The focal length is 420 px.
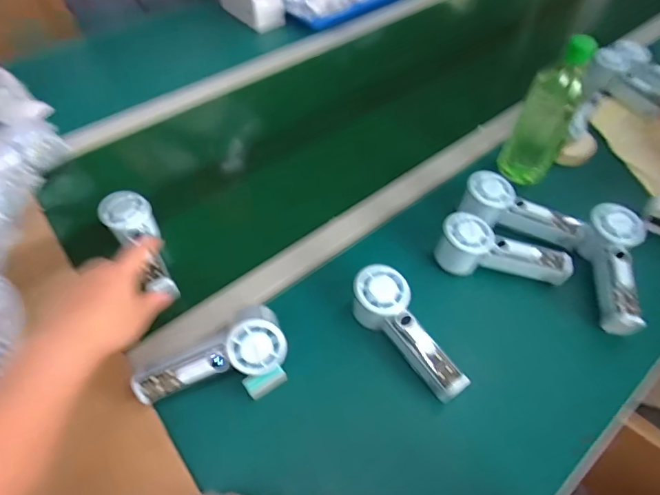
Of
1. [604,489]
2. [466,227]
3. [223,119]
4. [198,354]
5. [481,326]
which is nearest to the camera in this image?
[198,354]

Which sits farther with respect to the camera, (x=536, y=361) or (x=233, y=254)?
(x=233, y=254)

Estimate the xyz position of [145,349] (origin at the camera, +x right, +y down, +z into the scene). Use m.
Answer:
(-0.206, 0.114, 0.467)

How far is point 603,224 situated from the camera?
1.643 feet

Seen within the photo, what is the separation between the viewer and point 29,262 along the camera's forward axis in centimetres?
55.7

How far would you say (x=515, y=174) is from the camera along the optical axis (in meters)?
0.63

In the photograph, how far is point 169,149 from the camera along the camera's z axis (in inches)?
53.33

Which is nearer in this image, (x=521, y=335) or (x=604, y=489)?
(x=521, y=335)

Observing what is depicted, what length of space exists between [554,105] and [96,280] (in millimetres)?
557

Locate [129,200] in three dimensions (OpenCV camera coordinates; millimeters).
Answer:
(-261, -60, 545)

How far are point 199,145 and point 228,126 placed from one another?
0.12m

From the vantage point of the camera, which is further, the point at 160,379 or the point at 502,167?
the point at 502,167

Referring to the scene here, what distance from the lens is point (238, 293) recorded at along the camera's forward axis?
50.8cm

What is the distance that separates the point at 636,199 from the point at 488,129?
0.813ft

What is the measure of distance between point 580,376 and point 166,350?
484mm

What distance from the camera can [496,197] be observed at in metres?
0.53

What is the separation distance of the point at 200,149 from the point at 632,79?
1.10 metres

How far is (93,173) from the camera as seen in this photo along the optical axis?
1353 mm

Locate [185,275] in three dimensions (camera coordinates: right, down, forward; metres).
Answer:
(-0.525, 0.101, 1.524)

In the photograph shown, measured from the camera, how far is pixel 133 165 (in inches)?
54.35

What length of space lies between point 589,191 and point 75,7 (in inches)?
47.05

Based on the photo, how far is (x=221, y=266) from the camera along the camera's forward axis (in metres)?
1.52

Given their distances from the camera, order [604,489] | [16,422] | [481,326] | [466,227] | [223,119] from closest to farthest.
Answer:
[16,422] < [466,227] < [481,326] < [604,489] < [223,119]
